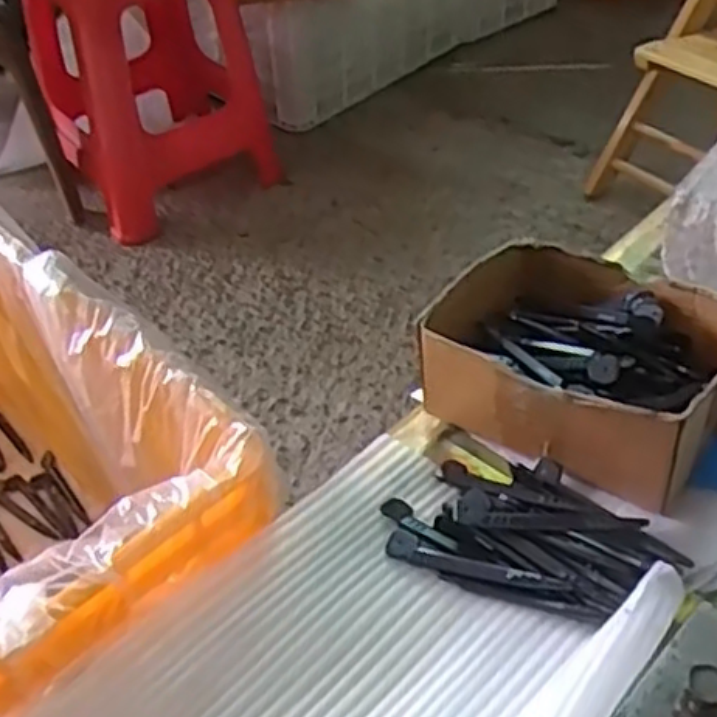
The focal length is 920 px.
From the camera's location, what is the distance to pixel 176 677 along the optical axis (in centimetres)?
43.6

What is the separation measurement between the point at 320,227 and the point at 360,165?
217 mm

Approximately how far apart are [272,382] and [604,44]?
1342 millimetres

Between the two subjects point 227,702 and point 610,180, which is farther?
point 610,180

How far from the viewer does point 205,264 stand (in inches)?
62.73

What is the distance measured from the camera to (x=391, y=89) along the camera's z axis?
1.996 metres

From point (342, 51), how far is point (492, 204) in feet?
1.538

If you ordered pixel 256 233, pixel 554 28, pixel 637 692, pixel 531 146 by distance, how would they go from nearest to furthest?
1. pixel 637 692
2. pixel 256 233
3. pixel 531 146
4. pixel 554 28

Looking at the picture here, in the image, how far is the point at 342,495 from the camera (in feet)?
1.706

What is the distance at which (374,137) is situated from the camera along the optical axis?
1.895m

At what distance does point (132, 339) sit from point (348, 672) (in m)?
0.254

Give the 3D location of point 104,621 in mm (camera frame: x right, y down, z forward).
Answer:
(-128, 133, 470)

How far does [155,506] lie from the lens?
0.479 metres

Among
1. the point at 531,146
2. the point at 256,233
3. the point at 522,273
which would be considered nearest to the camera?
the point at 522,273

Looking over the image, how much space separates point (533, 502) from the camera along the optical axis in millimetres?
505

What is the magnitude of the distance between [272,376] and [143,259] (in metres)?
0.386

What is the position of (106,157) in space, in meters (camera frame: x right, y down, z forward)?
(-0.436, -0.348, 1.578)

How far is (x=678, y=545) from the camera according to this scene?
1.573ft

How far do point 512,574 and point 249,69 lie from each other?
4.664 ft

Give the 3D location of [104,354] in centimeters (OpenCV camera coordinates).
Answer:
(-16.4, -0.3, 59.3)

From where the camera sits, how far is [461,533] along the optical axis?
1.650ft

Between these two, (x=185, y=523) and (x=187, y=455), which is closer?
(x=185, y=523)

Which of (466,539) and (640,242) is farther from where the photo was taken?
(640,242)
